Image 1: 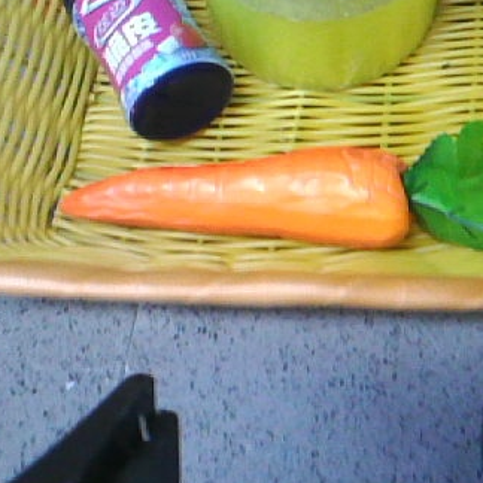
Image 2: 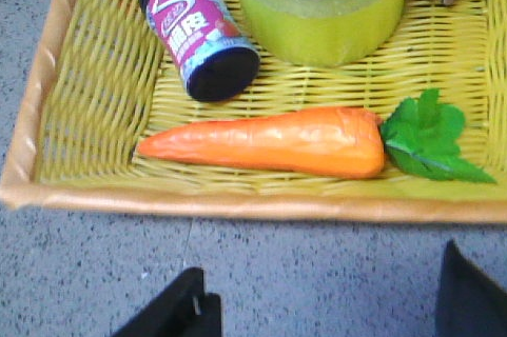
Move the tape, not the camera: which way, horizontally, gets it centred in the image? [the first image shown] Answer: Left.
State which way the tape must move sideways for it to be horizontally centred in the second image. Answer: Left.
